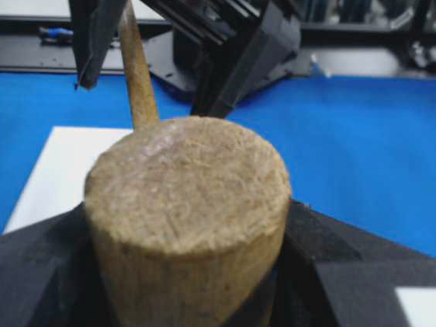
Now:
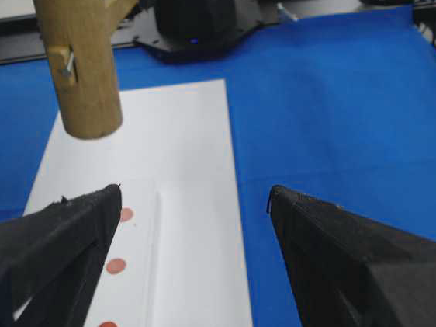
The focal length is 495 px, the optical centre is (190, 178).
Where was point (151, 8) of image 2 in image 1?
[170, 33]
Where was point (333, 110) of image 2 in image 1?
[363, 194]
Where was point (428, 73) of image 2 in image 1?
out of view
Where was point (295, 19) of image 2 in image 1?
[328, 74]
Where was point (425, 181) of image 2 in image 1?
out of view
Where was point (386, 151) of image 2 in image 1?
hidden
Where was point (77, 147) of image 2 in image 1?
[60, 192]
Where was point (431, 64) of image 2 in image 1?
out of view
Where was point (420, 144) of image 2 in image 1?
out of view
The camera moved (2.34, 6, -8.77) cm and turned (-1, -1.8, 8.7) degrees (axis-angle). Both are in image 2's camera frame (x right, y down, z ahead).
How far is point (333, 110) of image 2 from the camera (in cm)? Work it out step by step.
Match in image 1: (363, 194)
Lens distortion: small
Corrected for the turn = (363, 194) rotated by (1, 1.8, -8.7) degrees = (380, 158)
Disparity in y = 158 - 110 = 48 px
Pixels from centre = 158 - 178 = -20 px
Depth = (focal length × move down - pixels from centre × move ahead) / disparity = (495 × 6 - (-20) × (-8.77)) / 48 = (2970 - 175.4) / 48 = 2794.6 / 48 = 58.2 cm
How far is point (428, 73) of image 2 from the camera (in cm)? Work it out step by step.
Match in image 1: out of view, so can't triangulate
Depth ≈ 62.6 cm
